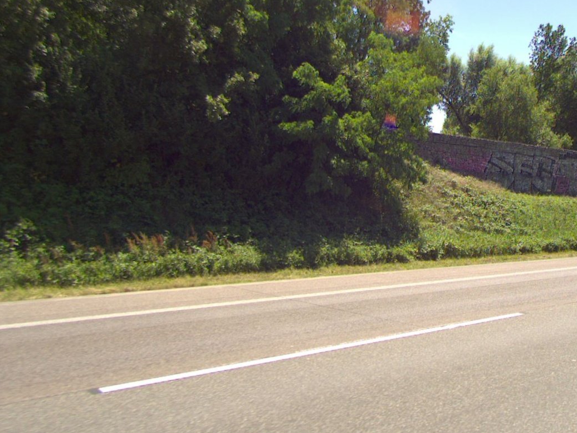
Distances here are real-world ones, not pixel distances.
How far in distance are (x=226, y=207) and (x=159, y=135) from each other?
2952 mm

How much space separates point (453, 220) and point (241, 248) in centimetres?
1075

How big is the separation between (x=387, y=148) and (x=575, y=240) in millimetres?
10172

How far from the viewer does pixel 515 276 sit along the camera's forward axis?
13101mm

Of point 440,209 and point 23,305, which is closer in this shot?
point 23,305

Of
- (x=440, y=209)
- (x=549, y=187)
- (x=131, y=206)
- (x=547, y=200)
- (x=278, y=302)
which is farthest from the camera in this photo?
(x=549, y=187)

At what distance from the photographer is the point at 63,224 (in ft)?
49.1

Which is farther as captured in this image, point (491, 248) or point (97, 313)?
point (491, 248)

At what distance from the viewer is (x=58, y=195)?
16.2m

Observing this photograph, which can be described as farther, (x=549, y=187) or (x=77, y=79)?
(x=549, y=187)

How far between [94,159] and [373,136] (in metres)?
11.8

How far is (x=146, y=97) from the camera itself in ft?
57.3

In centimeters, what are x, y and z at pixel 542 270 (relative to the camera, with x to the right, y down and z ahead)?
(696, 144, 1438)

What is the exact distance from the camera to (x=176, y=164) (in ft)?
61.1

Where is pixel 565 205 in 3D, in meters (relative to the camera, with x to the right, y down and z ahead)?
(16.14, -0.64, 30.37)

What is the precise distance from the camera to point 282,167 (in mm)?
19908

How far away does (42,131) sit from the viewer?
16603 mm

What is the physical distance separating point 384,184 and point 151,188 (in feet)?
30.4

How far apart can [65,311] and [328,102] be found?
12.6 meters

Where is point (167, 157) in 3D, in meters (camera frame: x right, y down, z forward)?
(-4.20, -2.03, 20.55)

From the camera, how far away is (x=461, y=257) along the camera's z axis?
1940 centimetres

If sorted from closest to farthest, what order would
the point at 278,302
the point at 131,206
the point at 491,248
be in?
the point at 278,302 < the point at 131,206 < the point at 491,248

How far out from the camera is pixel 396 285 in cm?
1173
